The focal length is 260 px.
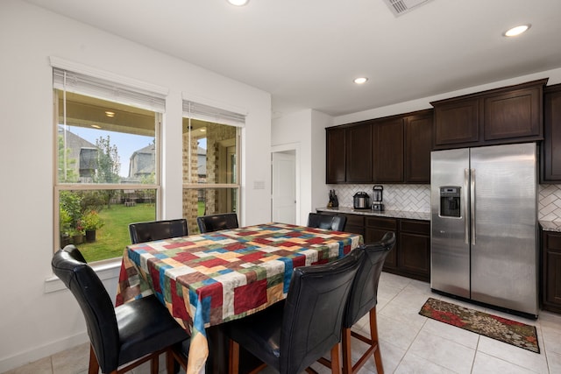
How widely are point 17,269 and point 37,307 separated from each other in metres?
0.35

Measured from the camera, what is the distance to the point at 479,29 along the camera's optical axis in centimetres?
227

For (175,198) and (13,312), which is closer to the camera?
(13,312)

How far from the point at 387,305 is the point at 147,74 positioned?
11.8 feet

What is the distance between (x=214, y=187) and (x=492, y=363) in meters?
3.11

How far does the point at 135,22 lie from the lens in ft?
7.29

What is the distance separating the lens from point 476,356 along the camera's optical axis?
2016mm

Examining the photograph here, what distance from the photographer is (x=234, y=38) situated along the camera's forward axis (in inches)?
97.0

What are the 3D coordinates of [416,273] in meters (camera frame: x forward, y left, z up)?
(3.60, -1.92, -1.22)

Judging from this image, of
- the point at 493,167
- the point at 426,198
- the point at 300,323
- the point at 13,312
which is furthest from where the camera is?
the point at 426,198

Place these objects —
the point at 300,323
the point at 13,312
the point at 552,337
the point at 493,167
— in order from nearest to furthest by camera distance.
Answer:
the point at 300,323 → the point at 13,312 → the point at 552,337 → the point at 493,167

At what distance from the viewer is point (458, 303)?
2971 millimetres

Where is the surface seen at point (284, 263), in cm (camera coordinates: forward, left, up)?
(146, -2, -44)

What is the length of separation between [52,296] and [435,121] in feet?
14.5

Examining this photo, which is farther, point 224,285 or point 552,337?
point 552,337

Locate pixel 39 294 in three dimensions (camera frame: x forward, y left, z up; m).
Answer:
(2.02, 1.91, -0.85)

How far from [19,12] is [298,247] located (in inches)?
109

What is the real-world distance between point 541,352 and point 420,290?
128cm

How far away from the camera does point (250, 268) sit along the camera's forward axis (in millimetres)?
1350

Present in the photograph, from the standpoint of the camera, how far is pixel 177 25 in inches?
89.2

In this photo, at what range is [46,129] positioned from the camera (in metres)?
2.05

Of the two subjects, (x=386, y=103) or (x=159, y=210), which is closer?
(x=159, y=210)

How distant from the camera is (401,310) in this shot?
9.10 feet
